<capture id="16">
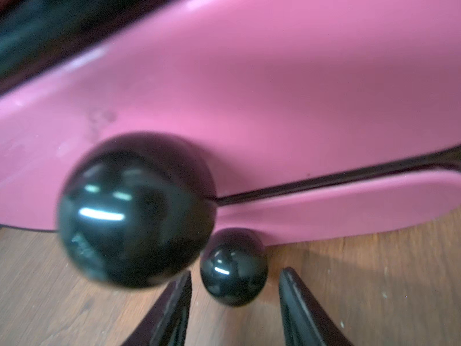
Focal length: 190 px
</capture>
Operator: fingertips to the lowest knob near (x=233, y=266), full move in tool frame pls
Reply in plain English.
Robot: To land the fingertips on the lowest knob near (x=233, y=266), translate the gripper 0.2 centimetres to the left, 2.2 centimetres up and 1.0 centimetres back.
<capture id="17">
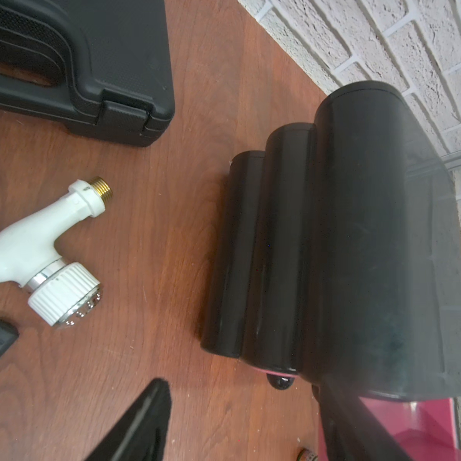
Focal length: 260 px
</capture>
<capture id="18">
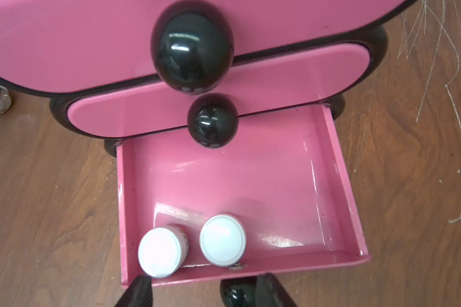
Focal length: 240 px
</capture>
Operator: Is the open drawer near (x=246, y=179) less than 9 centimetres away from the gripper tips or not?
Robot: No
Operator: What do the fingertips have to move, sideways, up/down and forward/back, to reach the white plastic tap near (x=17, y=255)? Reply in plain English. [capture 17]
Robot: Measured from the fingertips in the gripper frame, the white plastic tap near (x=17, y=255) lies 14.4 centimetres to the left, 0.6 centimetres up and 7.7 centimetres forward.
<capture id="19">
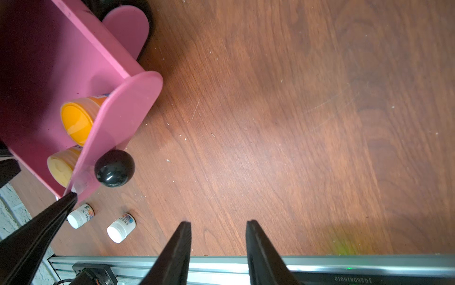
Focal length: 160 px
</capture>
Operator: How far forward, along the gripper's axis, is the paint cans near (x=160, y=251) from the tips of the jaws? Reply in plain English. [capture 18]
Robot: Only counting the approach direction, the paint cans near (x=160, y=251) is forward of the fingertip plane by 6.1 centimetres.
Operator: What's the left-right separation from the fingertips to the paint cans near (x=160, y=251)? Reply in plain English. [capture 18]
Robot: Measured left/right from the fingertips, the paint cans near (x=160, y=251) sits 3.6 centimetres to the left.
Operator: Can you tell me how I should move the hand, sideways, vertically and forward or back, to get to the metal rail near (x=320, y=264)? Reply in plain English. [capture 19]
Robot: My fingers reach the metal rail near (x=320, y=264) once I move 11.5 centimetres to the right, 11.6 centimetres down and 4.5 centimetres forward.
